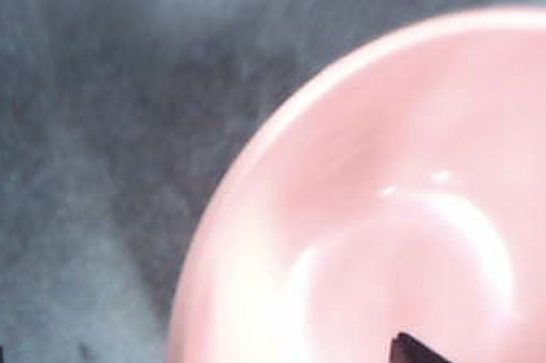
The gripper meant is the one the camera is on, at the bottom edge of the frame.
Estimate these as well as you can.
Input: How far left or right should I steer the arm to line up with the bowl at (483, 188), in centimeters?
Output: right: 6.1
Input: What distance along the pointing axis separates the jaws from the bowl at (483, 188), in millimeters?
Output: 46
